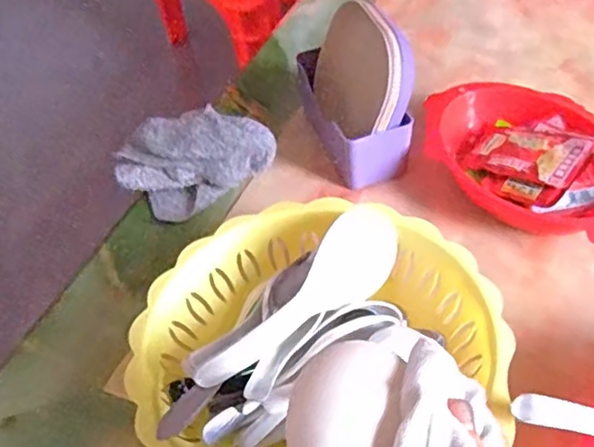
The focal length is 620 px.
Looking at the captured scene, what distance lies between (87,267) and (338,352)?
14.10 inches

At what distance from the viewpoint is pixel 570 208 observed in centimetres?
50.4

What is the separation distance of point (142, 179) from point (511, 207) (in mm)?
335

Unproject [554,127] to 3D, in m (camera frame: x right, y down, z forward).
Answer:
(0.240, -0.088, 0.578)

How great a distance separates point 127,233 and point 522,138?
37.1 centimetres

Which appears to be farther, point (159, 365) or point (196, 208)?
point (196, 208)

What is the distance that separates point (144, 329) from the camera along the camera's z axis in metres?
0.422

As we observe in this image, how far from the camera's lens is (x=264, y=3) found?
1.299 meters

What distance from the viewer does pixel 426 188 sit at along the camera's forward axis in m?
0.588

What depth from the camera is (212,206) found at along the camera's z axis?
0.589m

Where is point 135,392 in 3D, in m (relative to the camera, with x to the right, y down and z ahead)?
(-0.104, 0.110, 0.395)

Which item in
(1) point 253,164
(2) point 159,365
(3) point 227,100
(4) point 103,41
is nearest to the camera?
(2) point 159,365

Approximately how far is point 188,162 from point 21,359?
0.221 metres

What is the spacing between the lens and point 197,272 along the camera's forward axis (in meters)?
0.472

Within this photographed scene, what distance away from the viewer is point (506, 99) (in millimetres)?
599

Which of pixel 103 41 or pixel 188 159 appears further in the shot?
pixel 103 41

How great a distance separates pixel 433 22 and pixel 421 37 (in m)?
0.031

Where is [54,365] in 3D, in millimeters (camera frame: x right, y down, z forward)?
(-194, 115, 498)

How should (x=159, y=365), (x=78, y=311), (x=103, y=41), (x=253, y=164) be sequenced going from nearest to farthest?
(x=159, y=365), (x=78, y=311), (x=253, y=164), (x=103, y=41)

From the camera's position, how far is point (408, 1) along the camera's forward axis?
0.797 metres

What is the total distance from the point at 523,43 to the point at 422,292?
0.402 metres

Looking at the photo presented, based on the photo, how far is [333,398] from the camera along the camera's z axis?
9.91 inches

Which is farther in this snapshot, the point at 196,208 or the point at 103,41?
the point at 103,41
